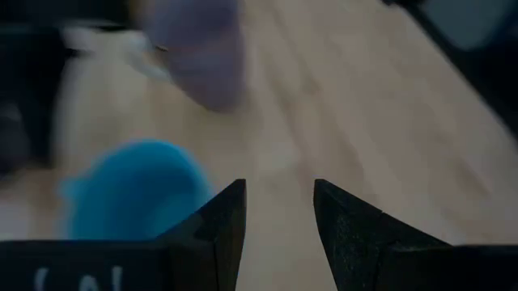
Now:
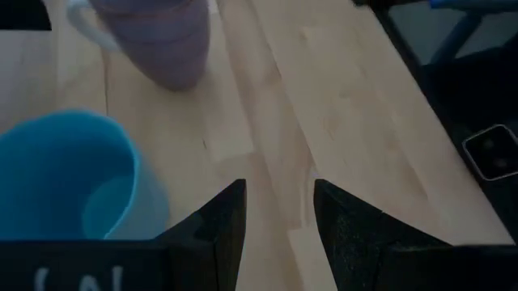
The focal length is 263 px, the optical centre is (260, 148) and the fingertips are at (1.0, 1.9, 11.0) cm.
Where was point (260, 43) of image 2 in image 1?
[293, 56]
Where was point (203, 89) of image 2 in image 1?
[244, 106]
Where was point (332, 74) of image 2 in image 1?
[369, 78]
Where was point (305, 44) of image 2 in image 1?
[337, 50]
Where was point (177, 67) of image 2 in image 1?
[222, 90]
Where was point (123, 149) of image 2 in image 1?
[187, 169]
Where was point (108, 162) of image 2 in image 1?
[173, 181]
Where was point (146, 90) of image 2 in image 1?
[194, 114]
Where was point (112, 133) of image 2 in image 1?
[177, 157]
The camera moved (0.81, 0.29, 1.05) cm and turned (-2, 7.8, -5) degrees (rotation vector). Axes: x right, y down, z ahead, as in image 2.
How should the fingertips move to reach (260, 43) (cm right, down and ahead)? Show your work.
Match in image 1: (293, 56)
Lens distortion: small
Corrected for the turn = (293, 56) rotated by (2, -7.8, 5) degrees = (266, 48)
Shift in x = 266 - 260 = 6 px, too small to triangulate
Estimated depth ≈ 31.1 cm
Right of the camera = (x - centre x) × depth / focal length = (260 - 260) × 31.1 / 263 = 0.0 cm
Down from the camera = (y - centre y) × depth / focal length = (43 - 148) × 31.1 / 263 = -12.4 cm
Offset = (right, down, depth) - fingertips = (0.0, -12.4, 31.1) - (1.0, 1.9, 11.0) = (-1.0, -14.3, 20.1) cm
Would closing now pinch that exact spot? no
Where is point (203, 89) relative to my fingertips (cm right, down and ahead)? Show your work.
Match in image 1: (244, 106)
Lens distortion: small
Corrected for the turn = (244, 106) rotated by (2, -7.8, 5) degrees = (212, 93)
Shift in x = 212 - 203 = 9 px, too small to triangulate
Estimated depth ≈ 28.1 cm
Right of the camera = (x - centre x) × depth / focal length = (203 - 260) × 28.1 / 263 = -6.1 cm
Down from the camera = (y - centre y) × depth / focal length = (89 - 148) × 28.1 / 263 = -6.3 cm
Offset = (right, down, depth) - fingertips = (-6.1, -6.3, 28.1) - (1.0, 1.9, 11.0) = (-7.1, -8.2, 17.1) cm
Would closing now pinch that exact spot? no
